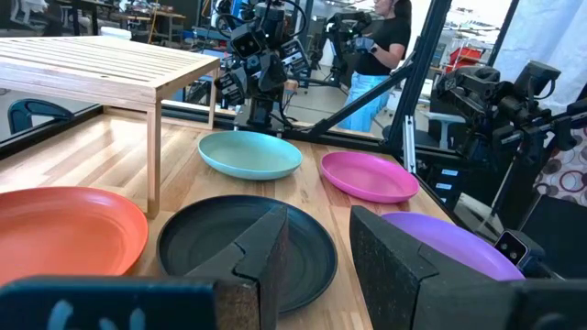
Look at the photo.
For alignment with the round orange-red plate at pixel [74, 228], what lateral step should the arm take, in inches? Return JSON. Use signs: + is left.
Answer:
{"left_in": 10.1}
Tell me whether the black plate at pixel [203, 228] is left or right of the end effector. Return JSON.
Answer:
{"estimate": "left"}
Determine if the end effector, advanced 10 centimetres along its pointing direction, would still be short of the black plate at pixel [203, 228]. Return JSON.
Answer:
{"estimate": true}
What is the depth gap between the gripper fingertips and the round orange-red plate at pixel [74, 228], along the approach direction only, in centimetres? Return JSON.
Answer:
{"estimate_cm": 18.6}
